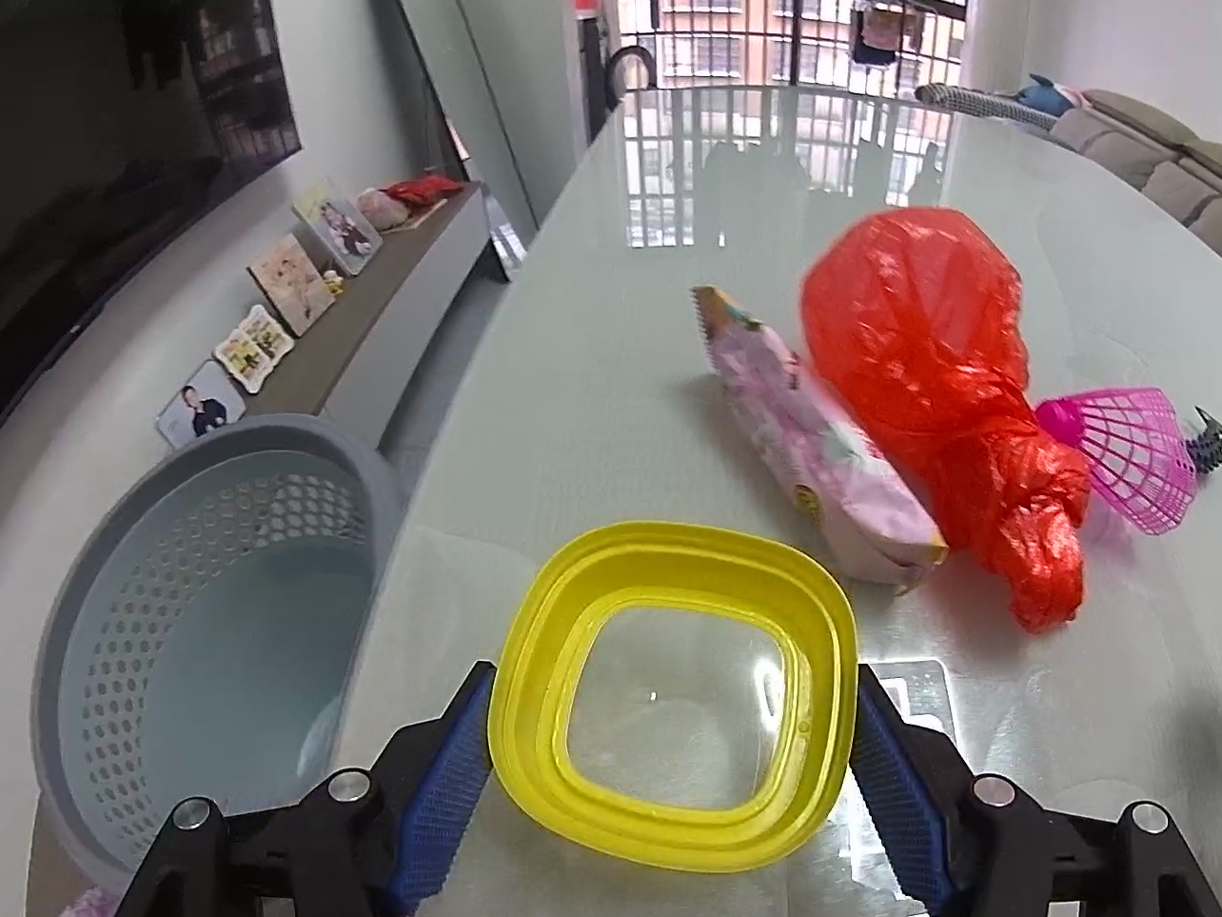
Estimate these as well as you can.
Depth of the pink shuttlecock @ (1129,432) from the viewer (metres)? 0.160 metres from the camera.
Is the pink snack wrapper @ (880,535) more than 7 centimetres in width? No
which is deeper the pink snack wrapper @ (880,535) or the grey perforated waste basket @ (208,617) That would be the grey perforated waste basket.
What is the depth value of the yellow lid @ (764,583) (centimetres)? 12.7 centimetres, roughly.
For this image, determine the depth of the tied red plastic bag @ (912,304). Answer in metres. It's about 0.162 metres away.
